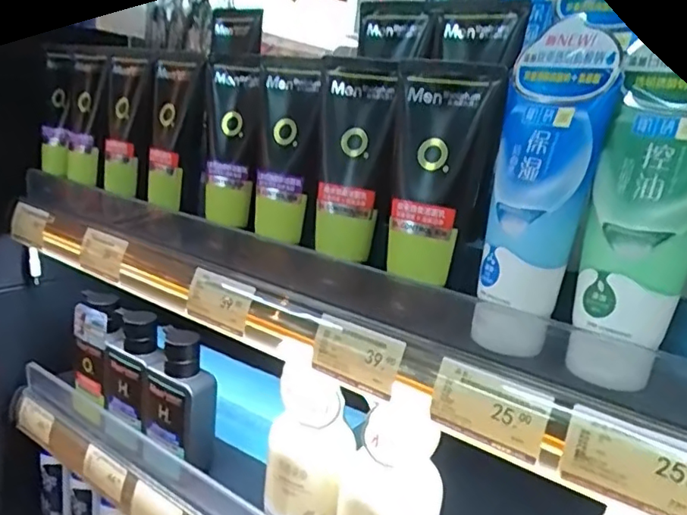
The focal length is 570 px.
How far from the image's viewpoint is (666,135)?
28.1cm

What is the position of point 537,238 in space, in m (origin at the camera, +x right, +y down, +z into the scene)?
(0.106, -0.010, 0.311)

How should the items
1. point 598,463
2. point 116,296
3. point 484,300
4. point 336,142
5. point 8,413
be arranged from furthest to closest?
point 8,413
point 116,296
point 336,142
point 484,300
point 598,463

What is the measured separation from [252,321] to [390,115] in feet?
0.59

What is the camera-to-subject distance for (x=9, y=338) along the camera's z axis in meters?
0.65

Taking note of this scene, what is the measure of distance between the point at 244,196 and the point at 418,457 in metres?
0.24

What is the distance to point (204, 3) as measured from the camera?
25.56 inches

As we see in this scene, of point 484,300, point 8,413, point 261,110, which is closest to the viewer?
point 484,300

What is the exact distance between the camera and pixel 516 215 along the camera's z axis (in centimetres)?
31.8

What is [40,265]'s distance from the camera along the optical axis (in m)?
0.64

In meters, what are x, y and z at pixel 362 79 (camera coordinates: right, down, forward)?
(0.012, -0.118, 0.379)

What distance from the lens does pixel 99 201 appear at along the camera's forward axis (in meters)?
0.56

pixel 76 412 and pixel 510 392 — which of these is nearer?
pixel 510 392

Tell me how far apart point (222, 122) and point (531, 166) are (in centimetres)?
24.8

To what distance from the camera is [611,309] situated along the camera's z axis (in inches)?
11.60

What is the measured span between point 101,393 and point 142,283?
6.75 inches

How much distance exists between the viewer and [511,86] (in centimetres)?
33.2

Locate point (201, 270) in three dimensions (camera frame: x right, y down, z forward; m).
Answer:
(-0.114, 0.011, 0.458)

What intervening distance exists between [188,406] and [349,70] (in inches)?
12.54

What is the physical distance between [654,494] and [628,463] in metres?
0.02

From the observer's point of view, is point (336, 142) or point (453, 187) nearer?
point (453, 187)

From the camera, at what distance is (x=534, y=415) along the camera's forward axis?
0.994 ft
